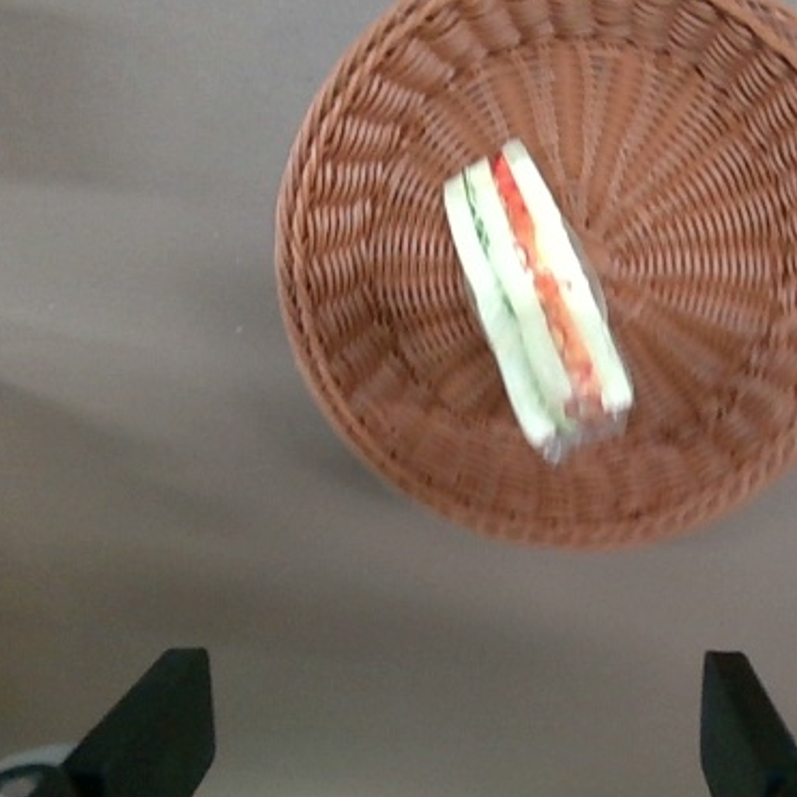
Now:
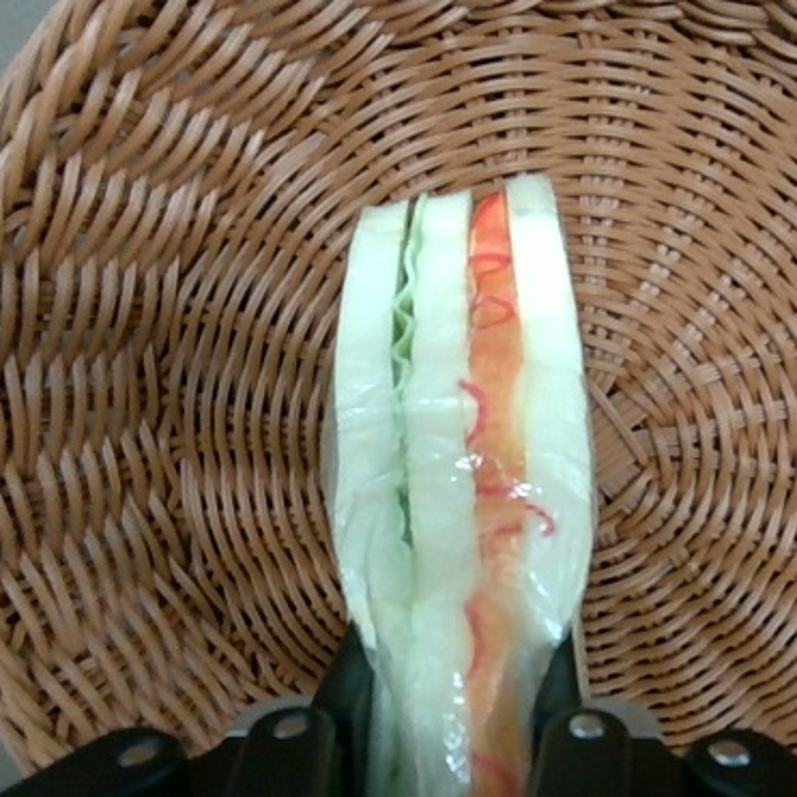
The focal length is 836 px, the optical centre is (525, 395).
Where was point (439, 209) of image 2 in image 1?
[476, 172]
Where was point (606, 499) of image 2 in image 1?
[603, 276]
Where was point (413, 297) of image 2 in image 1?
[480, 217]
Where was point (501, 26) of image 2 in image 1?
[473, 69]
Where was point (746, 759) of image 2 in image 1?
on the gripper
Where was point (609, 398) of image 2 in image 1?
[589, 229]
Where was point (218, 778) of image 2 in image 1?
on the gripper
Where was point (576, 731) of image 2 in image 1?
on the gripper
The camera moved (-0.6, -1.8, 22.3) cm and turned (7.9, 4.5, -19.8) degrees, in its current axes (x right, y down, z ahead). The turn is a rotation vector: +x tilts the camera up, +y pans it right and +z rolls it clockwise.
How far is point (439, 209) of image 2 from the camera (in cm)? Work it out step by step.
In image 1: (476, 172)
Lens distortion: small
Corrected for the turn = (476, 172) rotated by (-7.9, -4.5, 19.8) degrees = (471, 275)
Disparity in y = 275 - 209 = 66 px
Pixels from centre = 275 - 395 = -120 px
Depth = (focal length × move down - pixels from centre × move ahead) / disparity = (836 × (-1.8) - (-120) × 22.3) / 66 = (-1504.8 - (-2676)) / 66 = 1171.2 / 66 = 17.7 cm
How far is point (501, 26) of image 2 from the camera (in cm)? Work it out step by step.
In image 1: (473, 69)
Lens distortion: small
Corrected for the turn = (473, 69) rotated by (-7.9, -4.5, 19.8) degrees = (502, 184)
Disparity in y = 184 - 26 = 158 px
Pixels from centre = 184 - 395 = -211 px
Depth = (focal length × move down - pixels from centre × move ahead) / disparity = (836 × (-1.8) - (-211) × 22.3) / 158 = (-1504.8 - (-4705.3)) / 158 = 3200.5 / 158 = 20.3 cm
